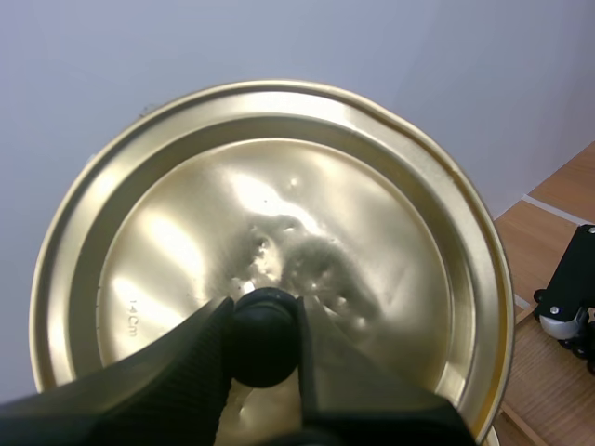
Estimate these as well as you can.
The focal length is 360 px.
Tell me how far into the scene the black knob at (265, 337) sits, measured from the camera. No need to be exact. 11 cm
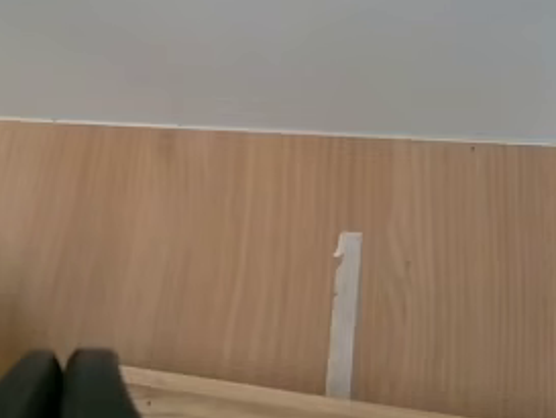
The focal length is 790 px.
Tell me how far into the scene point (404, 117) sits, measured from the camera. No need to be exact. 44 cm
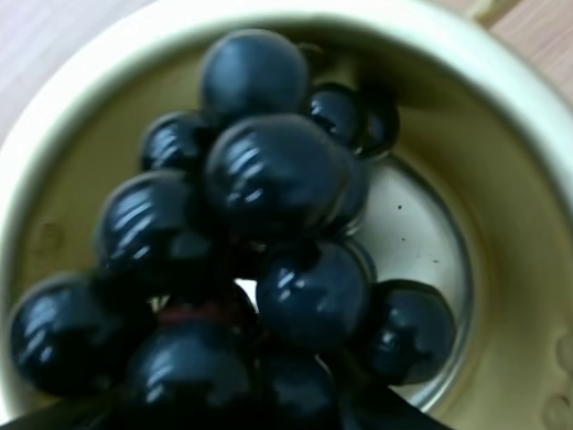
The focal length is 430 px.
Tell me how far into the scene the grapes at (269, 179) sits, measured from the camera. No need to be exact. 7 cm
